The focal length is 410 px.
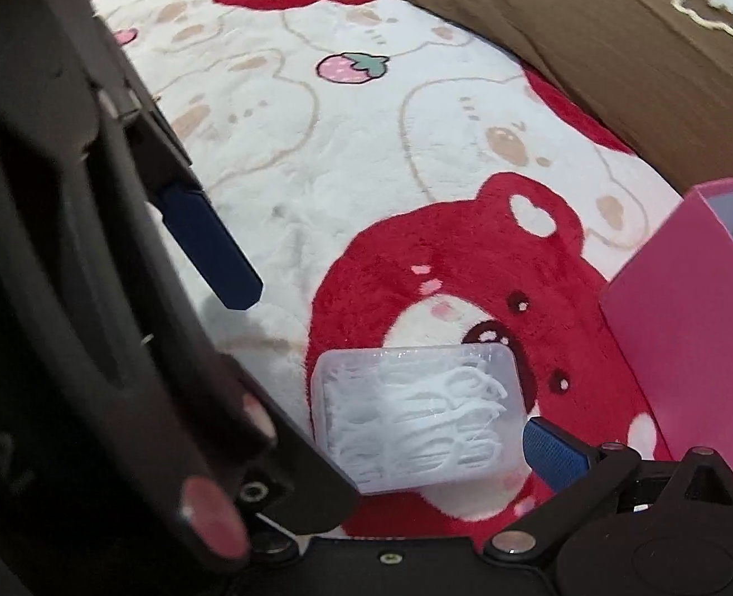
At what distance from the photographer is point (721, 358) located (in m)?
0.14

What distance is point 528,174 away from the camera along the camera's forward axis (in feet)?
0.95

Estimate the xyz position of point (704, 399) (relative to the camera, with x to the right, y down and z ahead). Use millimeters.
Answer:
(174, 49, 156)

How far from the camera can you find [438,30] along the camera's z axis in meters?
0.42

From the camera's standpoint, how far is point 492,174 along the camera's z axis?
0.28m

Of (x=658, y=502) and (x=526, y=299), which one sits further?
(x=526, y=299)

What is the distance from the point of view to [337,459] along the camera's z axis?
0.493 feet

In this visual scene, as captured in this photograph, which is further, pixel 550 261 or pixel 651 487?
pixel 550 261

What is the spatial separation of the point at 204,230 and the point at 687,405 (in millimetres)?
249

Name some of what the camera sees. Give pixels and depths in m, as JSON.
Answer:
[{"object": "brown pillow", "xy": [617, 54], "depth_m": 0.301}, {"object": "floss box", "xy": [416, 410], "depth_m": 0.163}]

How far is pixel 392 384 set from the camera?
0.545ft

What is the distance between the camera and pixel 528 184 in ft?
0.93

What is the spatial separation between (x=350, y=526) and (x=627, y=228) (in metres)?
0.28

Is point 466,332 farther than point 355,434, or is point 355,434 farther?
point 466,332

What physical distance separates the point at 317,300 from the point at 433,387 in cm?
7.7

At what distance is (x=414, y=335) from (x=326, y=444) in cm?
7.7

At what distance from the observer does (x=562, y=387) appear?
0.657 feet

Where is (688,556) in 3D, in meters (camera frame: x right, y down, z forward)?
(0.049, 0.039, 0.040)
